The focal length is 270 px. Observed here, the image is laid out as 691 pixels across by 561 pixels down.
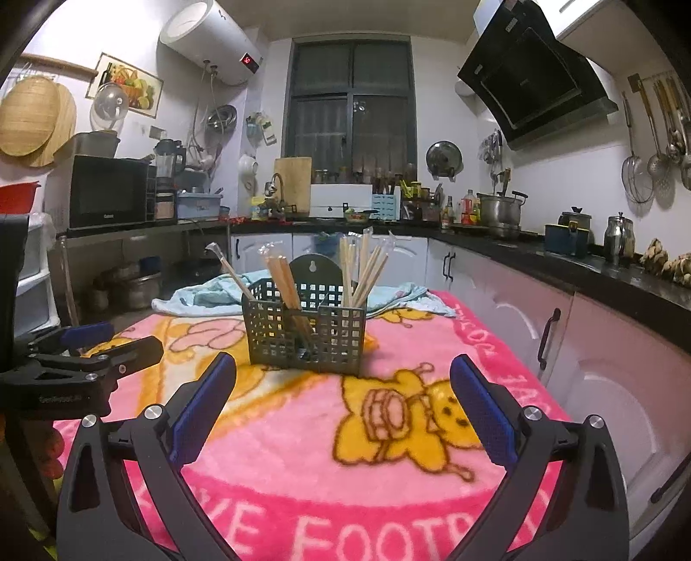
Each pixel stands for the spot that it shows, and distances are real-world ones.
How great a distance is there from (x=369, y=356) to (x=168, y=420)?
14.86 inches

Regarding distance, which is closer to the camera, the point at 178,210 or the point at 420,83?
the point at 178,210

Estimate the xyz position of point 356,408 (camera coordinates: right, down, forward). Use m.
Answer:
(0.016, 0.151, 0.295)

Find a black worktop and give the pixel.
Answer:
(605, 272)

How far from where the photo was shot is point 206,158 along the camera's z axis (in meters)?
1.449

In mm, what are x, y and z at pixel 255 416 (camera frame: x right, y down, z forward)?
(-101, 155, 268)

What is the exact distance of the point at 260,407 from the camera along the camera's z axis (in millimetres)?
286

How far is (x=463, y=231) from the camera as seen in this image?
3.597ft

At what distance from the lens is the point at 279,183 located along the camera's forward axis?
6.131 ft

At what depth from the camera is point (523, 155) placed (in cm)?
118.2

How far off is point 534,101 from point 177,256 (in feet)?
7.417

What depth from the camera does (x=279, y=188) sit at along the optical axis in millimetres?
1897

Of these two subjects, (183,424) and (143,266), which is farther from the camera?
(143,266)

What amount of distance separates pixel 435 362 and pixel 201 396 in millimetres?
382

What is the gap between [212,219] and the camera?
148.9 cm

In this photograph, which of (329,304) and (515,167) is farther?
(515,167)

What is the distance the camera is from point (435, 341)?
468 mm
